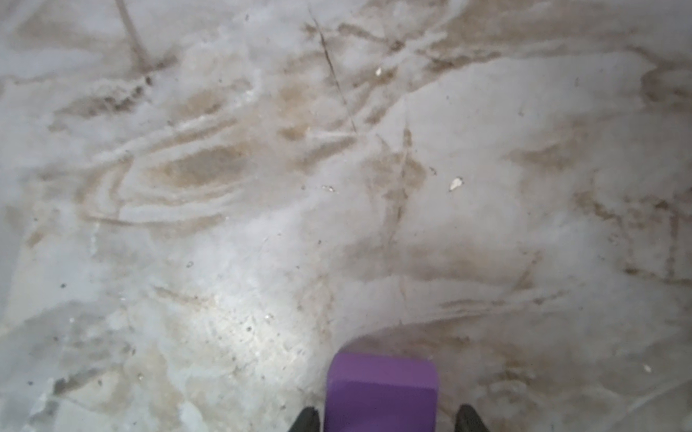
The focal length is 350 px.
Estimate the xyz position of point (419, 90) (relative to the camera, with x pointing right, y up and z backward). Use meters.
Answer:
(0.021, 0.033, -0.098)

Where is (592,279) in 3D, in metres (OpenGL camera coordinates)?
(0.071, -0.017, -0.093)

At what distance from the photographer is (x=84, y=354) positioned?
0.382ft

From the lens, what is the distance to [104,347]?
0.116 metres

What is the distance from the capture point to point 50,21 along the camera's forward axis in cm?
11.2

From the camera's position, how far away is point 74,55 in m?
0.111

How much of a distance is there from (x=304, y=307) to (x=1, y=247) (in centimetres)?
9.2

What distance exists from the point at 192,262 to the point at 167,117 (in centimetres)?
4.0

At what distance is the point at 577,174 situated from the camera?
0.303ft

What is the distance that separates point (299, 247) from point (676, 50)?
117 millimetres

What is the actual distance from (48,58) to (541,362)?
6.47 inches

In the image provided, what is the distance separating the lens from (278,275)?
10.6 cm

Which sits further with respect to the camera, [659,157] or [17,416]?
[17,416]

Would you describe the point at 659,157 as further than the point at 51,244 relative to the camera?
No

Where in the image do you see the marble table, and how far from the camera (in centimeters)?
(219, 186), 10.7 centimeters

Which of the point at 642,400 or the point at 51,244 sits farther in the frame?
the point at 51,244

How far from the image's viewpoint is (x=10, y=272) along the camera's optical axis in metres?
0.118

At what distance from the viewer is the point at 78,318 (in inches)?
4.57

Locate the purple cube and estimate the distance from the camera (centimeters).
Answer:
(379, 423), 8.8 centimeters
